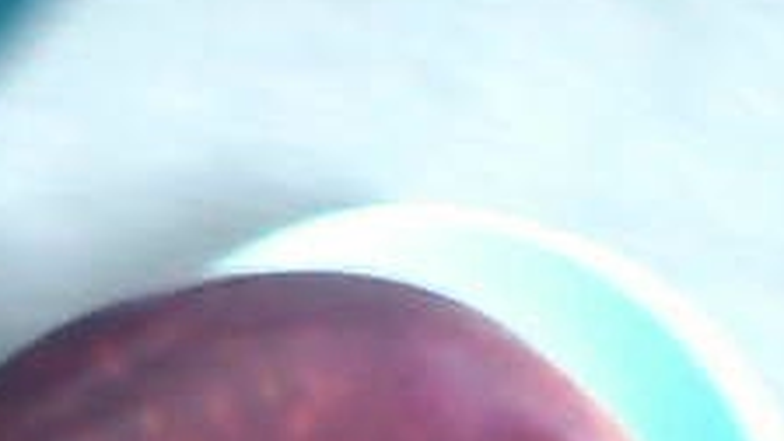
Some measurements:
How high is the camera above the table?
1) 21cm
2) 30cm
2) 30cm
